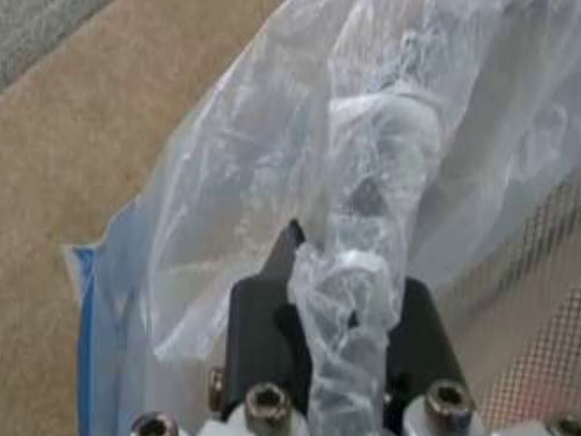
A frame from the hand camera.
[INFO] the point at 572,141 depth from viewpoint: 0.172 meters.
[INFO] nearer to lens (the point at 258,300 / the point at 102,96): The point at 258,300.
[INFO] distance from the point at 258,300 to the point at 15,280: 0.367 meters.
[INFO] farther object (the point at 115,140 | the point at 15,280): The point at 115,140.
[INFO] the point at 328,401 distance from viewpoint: 0.097 meters.
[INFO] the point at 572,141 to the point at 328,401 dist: 0.115 meters.
